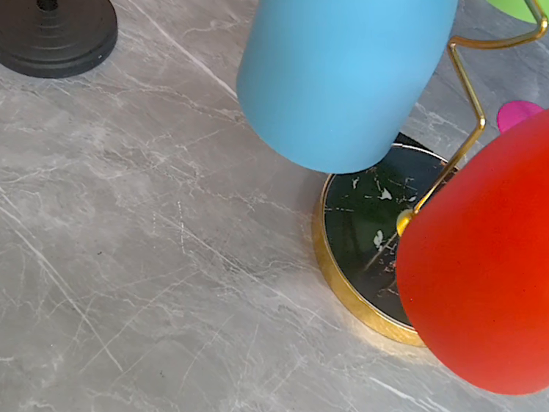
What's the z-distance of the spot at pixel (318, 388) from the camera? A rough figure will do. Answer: approx. 32 cm
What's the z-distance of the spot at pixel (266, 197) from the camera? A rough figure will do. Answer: approx. 39 cm
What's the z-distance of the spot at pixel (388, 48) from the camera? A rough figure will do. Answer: approx. 18 cm
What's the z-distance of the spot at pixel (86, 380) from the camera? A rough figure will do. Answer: approx. 29 cm
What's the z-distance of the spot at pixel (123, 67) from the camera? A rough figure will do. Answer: approx. 42 cm
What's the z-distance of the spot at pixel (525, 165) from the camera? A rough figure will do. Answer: approx. 16 cm
